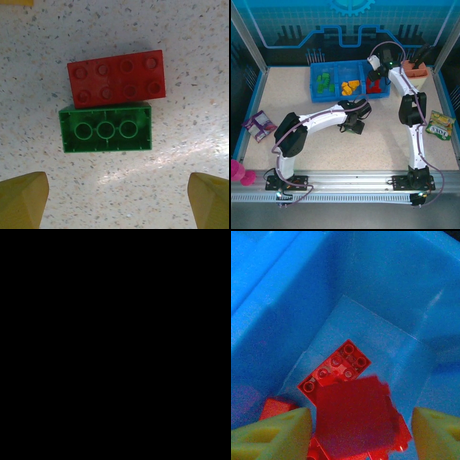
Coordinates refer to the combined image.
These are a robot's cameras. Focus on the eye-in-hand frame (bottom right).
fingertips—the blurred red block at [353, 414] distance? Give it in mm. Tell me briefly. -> Looks like 11 mm.
